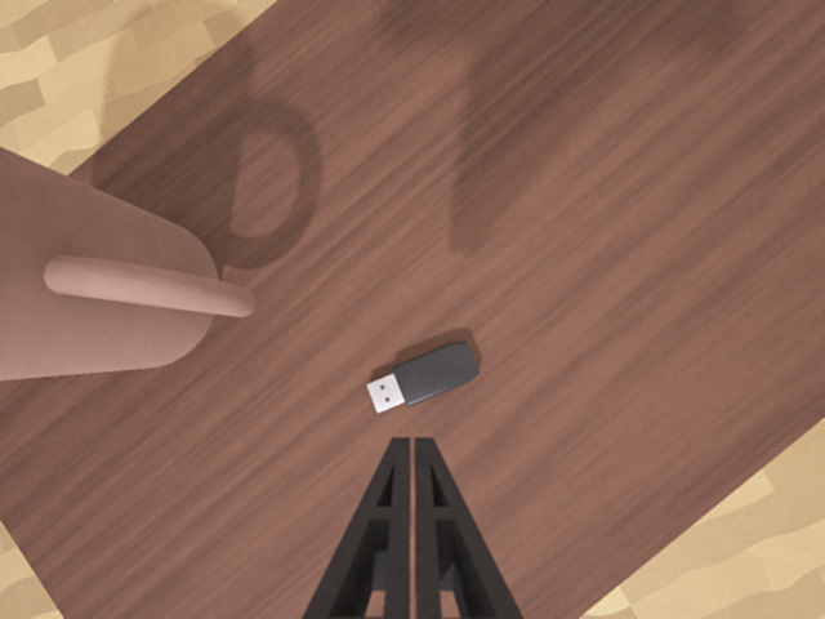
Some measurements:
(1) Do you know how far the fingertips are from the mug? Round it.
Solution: roughly 0.10 meters
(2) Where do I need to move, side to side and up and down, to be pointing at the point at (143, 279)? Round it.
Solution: left by 0.07 meters, up by 0.04 meters
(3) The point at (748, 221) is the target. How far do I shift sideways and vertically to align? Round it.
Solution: right by 0.14 meters, up by 0.05 meters
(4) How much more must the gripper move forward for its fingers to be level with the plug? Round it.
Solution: roughly 0.07 meters
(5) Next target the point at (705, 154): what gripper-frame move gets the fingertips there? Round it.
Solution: right by 0.12 meters, up by 0.08 meters, forward by 0.09 meters
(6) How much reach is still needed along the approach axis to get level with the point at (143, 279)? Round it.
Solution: roughly 0.01 meters
